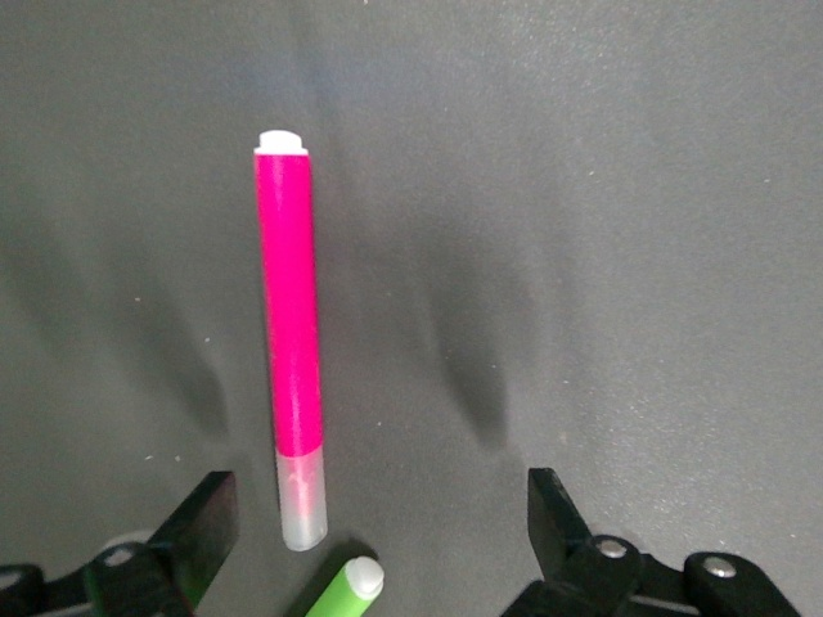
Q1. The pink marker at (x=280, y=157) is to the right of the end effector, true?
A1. Nope

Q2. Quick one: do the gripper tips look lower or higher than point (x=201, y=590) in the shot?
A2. Higher

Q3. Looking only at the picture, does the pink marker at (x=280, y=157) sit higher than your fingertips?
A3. Yep

